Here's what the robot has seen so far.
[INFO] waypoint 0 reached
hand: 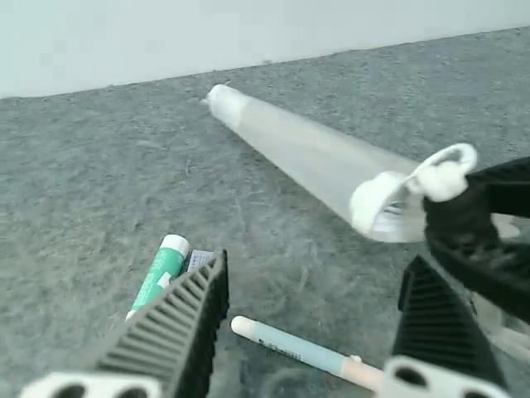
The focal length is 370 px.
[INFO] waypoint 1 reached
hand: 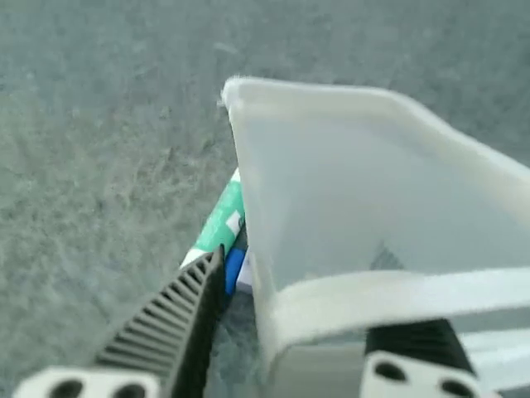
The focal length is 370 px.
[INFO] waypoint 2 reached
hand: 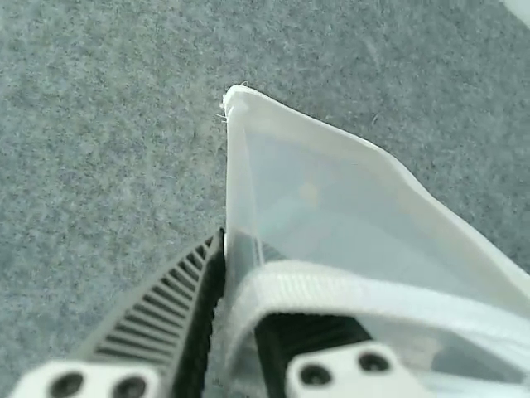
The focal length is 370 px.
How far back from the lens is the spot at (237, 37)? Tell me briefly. The camera depth at the spot at (237, 37) is 10.7 in.
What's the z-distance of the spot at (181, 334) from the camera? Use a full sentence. From where the picture was taken, the spot at (181, 334) is about 3.4 in away.
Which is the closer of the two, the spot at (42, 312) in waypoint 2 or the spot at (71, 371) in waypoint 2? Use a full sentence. Of the spot at (42, 312) in waypoint 2 and the spot at (71, 371) in waypoint 2, the shallower in depth is the spot at (71, 371) in waypoint 2.
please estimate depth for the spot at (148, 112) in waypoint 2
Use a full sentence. The spot at (148, 112) in waypoint 2 lies at roughly 9.8 in from the camera.
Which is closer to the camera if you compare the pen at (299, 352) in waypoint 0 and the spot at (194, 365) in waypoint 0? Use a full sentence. Of the pen at (299, 352) in waypoint 0 and the spot at (194, 365) in waypoint 0, the one in front from the camera's view is the spot at (194, 365) in waypoint 0.
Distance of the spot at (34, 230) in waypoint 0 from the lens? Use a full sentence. The spot at (34, 230) in waypoint 0 is at a depth of 11.0 in.
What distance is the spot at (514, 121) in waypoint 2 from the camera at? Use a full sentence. The camera sees the spot at (514, 121) in waypoint 2 at a depth of 12.9 in.
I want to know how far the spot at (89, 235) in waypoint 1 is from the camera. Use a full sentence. From the look of it, the spot at (89, 235) in waypoint 1 is 8.6 in from the camera.
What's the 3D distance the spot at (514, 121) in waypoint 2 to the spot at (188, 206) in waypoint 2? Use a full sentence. From the spot at (514, 121) in waypoint 2 to the spot at (188, 206) in waypoint 2 it is 11.4 in.
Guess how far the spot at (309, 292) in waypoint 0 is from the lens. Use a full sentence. From where the picture was taken, the spot at (309, 292) in waypoint 0 is about 9.3 in away.
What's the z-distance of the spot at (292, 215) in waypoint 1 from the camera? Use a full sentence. The camera depth at the spot at (292, 215) in waypoint 1 is 7.1 in.
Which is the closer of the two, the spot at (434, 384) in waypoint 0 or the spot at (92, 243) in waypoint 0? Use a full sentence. Weighing the spot at (434, 384) in waypoint 0 against the spot at (92, 243) in waypoint 0 for camera distance, the nearer is the spot at (434, 384) in waypoint 0.
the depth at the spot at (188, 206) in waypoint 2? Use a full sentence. The spot at (188, 206) in waypoint 2 has a depth from the camera of 9.8 in.
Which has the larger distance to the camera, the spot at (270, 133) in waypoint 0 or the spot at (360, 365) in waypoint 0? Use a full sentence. Between the spot at (270, 133) in waypoint 0 and the spot at (360, 365) in waypoint 0, the one lying at greater depth is the spot at (270, 133) in waypoint 0.
